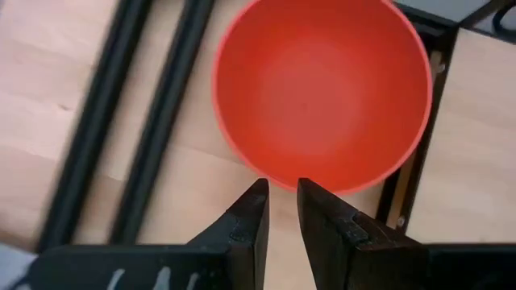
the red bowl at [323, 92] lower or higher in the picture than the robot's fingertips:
higher
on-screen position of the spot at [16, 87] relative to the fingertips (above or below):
above
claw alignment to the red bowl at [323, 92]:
4.1 centimetres to the right, 2.5 centimetres up
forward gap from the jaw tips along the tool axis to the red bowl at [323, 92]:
12.0 centimetres
